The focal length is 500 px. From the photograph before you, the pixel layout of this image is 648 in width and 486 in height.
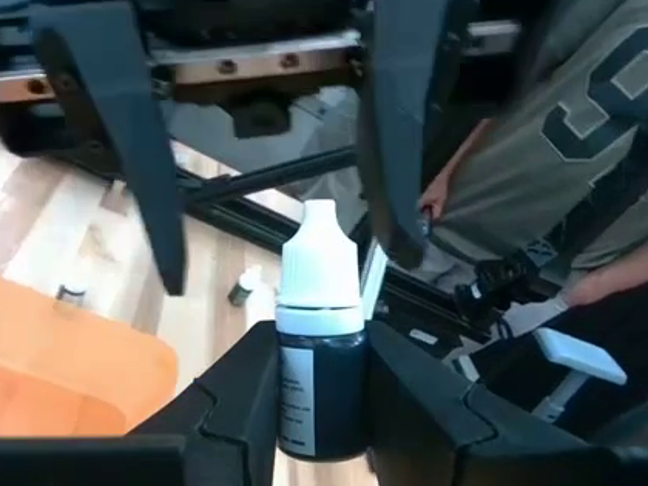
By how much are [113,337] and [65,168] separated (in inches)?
11.67

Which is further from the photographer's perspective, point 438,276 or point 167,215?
point 438,276

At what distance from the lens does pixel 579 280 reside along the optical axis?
3.157 ft

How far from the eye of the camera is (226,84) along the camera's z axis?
171 millimetres

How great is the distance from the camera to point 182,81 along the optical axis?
0.162 meters

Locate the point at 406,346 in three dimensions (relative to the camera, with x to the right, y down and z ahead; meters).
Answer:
(0.015, 0.019, 0.091)

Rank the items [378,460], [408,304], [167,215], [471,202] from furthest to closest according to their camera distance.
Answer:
[471,202] > [408,304] > [167,215] > [378,460]

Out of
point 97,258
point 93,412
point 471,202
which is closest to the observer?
point 93,412

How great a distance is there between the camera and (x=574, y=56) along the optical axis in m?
0.843

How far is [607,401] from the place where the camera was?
1370mm

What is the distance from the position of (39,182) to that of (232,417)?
1.701 feet

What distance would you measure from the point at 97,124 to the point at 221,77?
0.043 metres

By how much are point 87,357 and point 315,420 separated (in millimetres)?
287

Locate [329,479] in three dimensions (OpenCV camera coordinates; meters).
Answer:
(0.004, 0.198, 0.413)

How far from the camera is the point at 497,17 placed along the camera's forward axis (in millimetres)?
173

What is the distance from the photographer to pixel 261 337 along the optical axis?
0.094 meters

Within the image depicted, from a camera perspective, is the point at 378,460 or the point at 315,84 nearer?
the point at 378,460

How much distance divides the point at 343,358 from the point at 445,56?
102mm

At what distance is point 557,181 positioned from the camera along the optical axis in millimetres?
860

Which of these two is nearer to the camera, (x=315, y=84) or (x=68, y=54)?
(x=68, y=54)

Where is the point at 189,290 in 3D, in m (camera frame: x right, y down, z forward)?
(-0.138, 0.049, 0.496)

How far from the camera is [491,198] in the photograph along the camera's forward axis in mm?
937

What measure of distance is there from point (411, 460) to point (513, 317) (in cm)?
78.7
